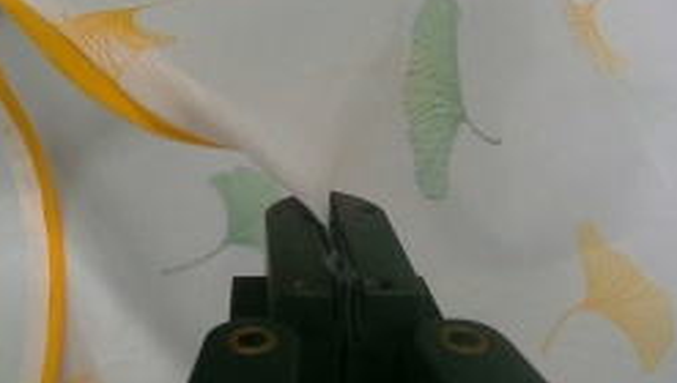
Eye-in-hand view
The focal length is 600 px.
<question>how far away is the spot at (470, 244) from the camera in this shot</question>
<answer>255 millimeters</answer>
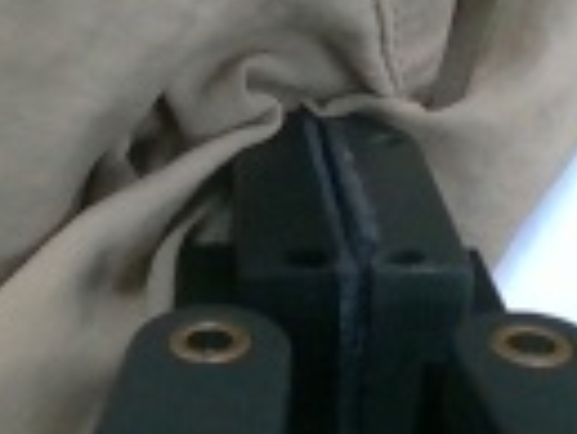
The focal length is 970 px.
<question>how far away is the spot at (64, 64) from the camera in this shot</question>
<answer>113 millimeters</answer>
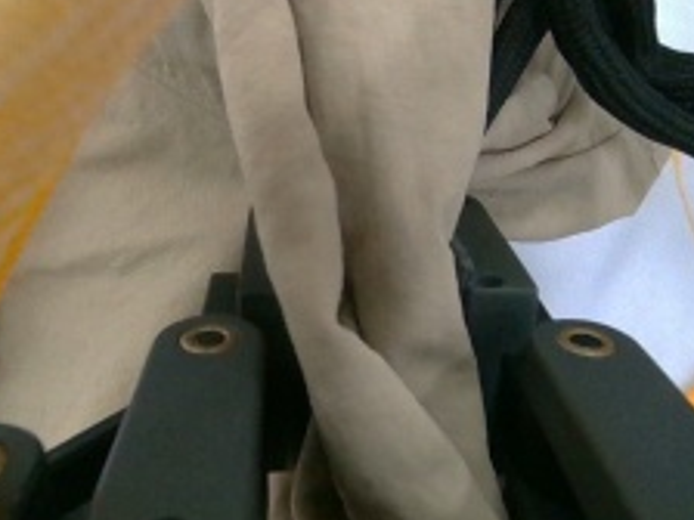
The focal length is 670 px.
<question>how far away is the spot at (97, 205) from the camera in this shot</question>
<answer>128 millimeters</answer>
